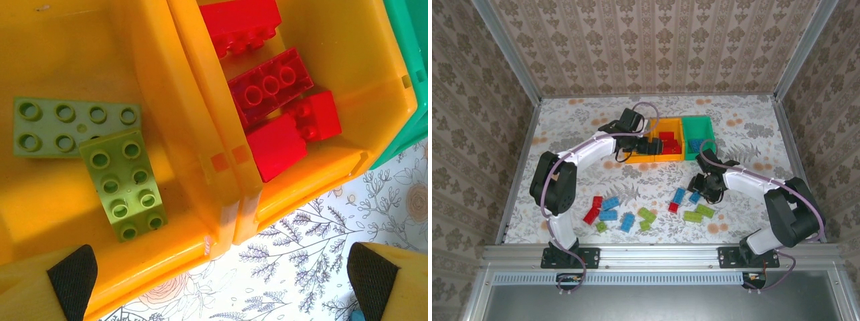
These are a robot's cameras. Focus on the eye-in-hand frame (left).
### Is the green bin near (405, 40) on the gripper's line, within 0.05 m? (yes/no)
no

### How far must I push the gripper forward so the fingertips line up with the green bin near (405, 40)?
3.6 in

